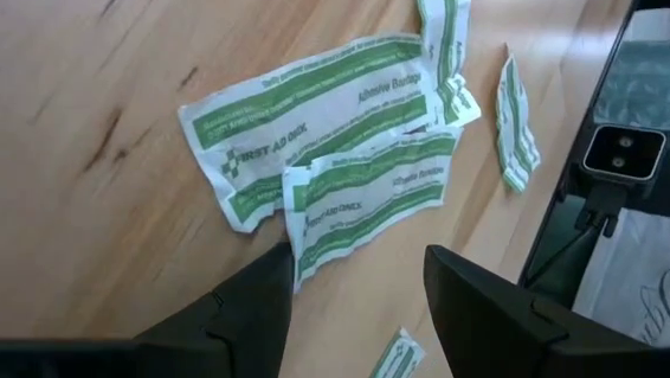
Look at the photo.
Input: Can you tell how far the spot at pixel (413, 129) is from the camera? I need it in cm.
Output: Approx. 12.7 cm
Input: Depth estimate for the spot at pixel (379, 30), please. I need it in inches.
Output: Approx. 4.2 in
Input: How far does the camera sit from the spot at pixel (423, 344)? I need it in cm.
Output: Approx. 18.0 cm
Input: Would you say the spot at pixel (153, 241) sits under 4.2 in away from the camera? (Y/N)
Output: Y
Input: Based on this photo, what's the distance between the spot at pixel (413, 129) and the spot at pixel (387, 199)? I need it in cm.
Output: Approx. 2.4 cm
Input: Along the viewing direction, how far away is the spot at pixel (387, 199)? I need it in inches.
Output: Approx. 5.1 in
